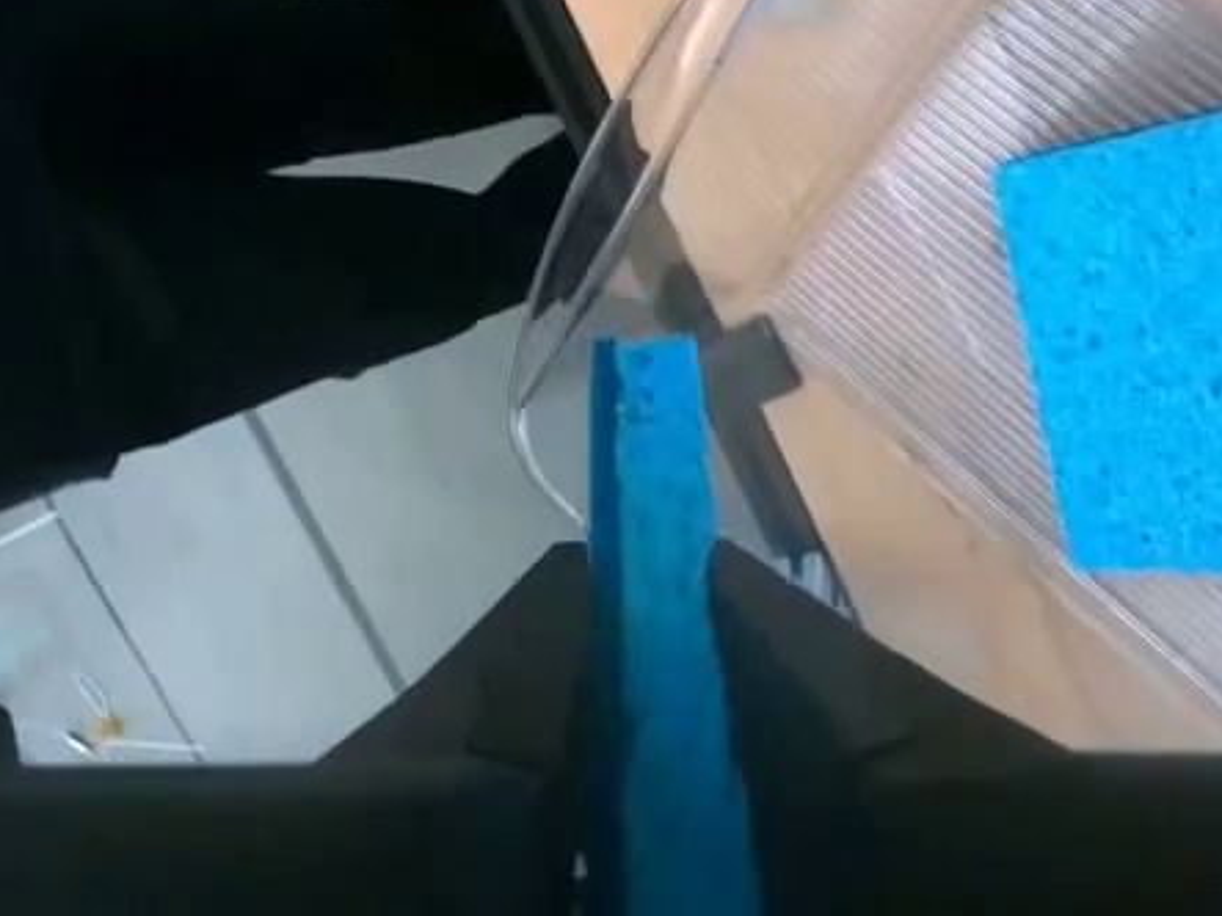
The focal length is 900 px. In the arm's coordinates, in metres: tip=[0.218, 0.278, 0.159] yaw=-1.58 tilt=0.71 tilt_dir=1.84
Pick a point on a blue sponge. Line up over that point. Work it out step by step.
Blue sponge: pixel (646, 517)
Spot straight below the gripper: (1011, 251)
Error right in the picture ≈ 0.003 m
Error up in the picture ≈ 0.014 m (as if seen from straight overhead; perspective puts the point's pixel below the landing spot)
Picture right, in the arm's axes = (cos(yaw), sin(yaw)) = (cos(-1.58), sin(-1.58)) = (-0.009, -1.000)
Picture up, in the arm's axes = (-sin(yaw), cos(yaw)) = (1.000, -0.009)
Move = error right · picture right + error up · picture up = 0.003 · (-0.009, -1.000) + 0.014 · (1.000, -0.009) = (0.014, -0.003) m
Goal = tip + move = (0.218, 0.278) + (0.014, -0.003) = (0.232, 0.275) m
Length of the move = √(0.014² + (-0.003)²) = 0.014 m
Lined up before moving (within 0.02 m)? 0.014 < 0.02, so yes
